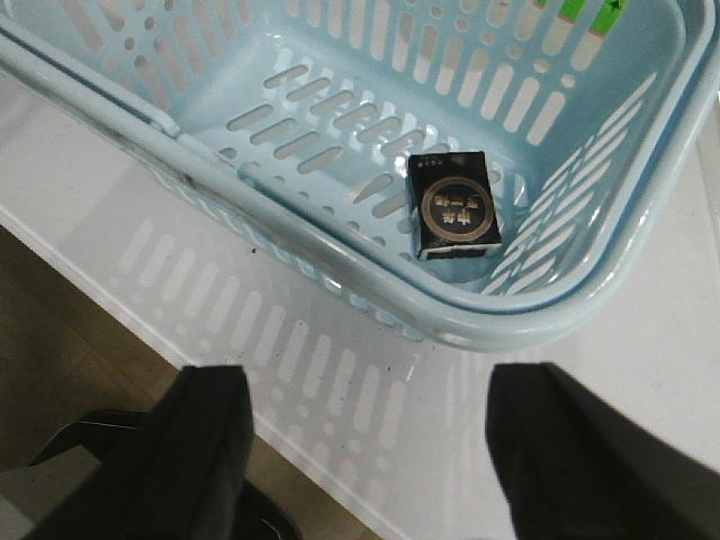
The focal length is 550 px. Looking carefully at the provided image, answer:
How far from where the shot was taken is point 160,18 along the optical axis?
35.2cm

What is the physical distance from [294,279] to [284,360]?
5.7 cm

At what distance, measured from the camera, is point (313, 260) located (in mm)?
207

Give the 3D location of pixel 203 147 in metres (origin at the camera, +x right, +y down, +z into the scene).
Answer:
(-0.062, -0.044, 0.227)

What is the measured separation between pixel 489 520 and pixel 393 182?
9.24 inches

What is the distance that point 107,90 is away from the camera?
22.7 centimetres

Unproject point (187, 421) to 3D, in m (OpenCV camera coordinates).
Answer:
(-0.028, 0.027, 0.092)

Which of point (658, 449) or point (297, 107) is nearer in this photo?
point (658, 449)

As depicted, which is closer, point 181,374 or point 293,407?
point 181,374

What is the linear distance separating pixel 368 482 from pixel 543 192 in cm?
22.2

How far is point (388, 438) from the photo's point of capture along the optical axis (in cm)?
35.8

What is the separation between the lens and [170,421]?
3.65 inches

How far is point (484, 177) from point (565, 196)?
0.091 metres

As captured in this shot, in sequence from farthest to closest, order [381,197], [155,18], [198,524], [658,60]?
[381,197]
[155,18]
[658,60]
[198,524]

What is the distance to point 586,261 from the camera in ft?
0.664

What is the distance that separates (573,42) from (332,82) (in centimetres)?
18.9

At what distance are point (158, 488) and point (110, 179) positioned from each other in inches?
14.99

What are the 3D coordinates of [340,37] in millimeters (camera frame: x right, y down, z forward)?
(-12, -170, 431)

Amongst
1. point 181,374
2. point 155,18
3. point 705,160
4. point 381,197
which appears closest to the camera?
point 181,374

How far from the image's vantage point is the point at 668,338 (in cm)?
38.7

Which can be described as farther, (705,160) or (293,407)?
(705,160)

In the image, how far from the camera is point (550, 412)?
0.094 meters

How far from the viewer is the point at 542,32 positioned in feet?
1.084
